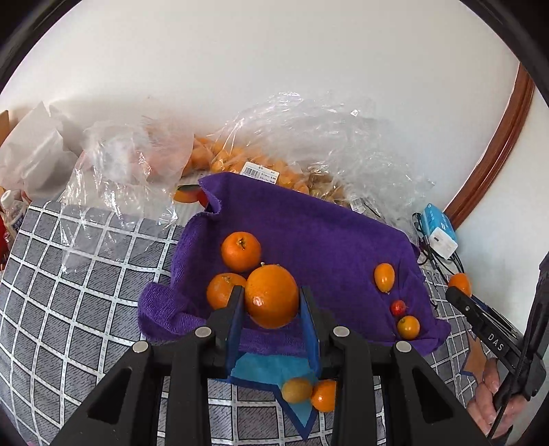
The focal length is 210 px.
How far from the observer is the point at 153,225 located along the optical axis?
0.717 feet

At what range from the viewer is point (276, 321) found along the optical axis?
10.5cm

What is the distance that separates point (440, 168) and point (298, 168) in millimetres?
430

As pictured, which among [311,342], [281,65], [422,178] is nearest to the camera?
[311,342]

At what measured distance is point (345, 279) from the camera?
25.9 cm

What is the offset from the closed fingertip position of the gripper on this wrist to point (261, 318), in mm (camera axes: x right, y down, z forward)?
(-5, 7, -26)

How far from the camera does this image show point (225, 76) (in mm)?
280

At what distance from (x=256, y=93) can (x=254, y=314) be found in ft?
1.17

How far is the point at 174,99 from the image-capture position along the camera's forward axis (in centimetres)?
29.6

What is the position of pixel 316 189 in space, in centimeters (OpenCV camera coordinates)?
(7.8, -8.2, 34.7)

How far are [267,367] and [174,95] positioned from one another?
43.5 centimetres

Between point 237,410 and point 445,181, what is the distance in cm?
69.3

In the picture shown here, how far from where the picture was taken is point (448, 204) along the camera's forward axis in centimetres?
50.7

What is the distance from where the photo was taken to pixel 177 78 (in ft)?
0.88

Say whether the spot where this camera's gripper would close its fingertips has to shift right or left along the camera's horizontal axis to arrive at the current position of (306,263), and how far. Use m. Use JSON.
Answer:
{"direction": "right", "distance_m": 0.044}

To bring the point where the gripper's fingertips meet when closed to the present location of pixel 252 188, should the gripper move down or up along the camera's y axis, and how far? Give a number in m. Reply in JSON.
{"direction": "up", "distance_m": 0.102}

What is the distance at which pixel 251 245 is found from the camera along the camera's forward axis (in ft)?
0.69

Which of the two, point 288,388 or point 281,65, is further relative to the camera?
point 281,65

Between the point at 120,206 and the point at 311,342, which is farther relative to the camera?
the point at 120,206

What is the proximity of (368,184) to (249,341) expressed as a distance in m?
0.35

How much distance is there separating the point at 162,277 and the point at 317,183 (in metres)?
0.28

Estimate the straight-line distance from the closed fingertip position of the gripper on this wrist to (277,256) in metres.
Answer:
0.12

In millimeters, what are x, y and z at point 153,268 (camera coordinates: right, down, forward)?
(-120, 31, 191)

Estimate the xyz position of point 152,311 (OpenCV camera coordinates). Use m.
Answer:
(-0.091, 0.056, 0.137)

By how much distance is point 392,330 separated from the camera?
22.4cm

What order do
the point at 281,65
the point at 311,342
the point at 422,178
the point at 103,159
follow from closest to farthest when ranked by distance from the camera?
the point at 311,342 < the point at 103,159 < the point at 281,65 < the point at 422,178

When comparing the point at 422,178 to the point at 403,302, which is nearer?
the point at 403,302
